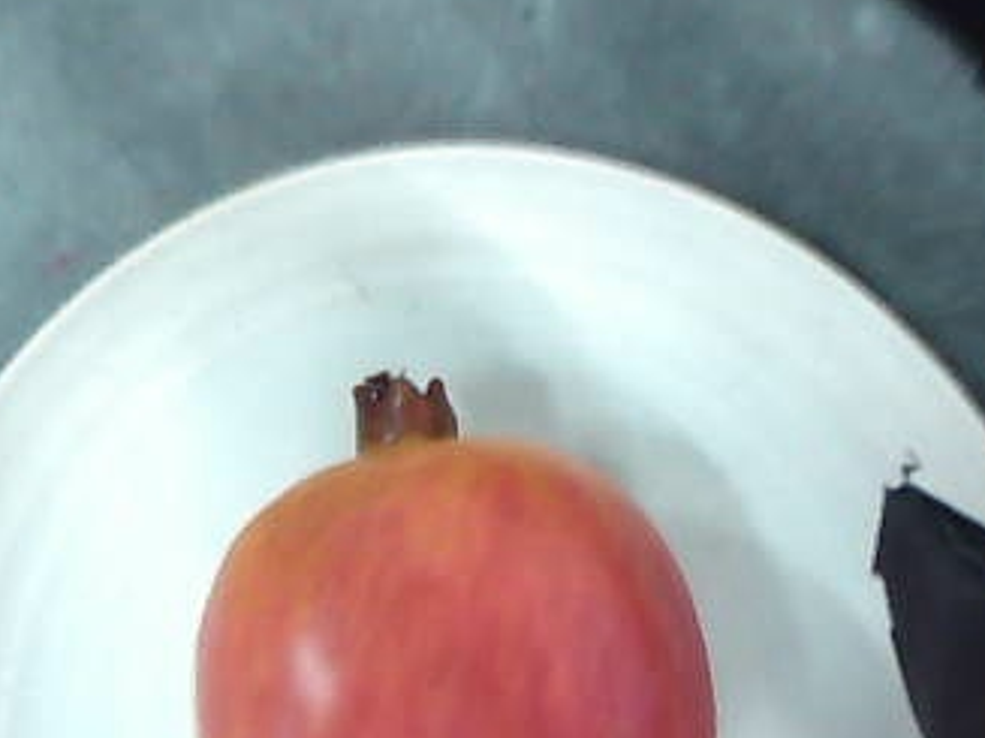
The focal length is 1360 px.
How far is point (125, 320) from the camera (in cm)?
25.4
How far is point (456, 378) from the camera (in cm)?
26.2
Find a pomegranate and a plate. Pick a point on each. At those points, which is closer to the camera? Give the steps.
Pomegranate: pixel (453, 700), depth ≈ 16.7 cm
Plate: pixel (149, 365), depth ≈ 25.7 cm
Comparison: 16.7 < 25.7
Closer to the camera: pomegranate
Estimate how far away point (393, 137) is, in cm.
28.0
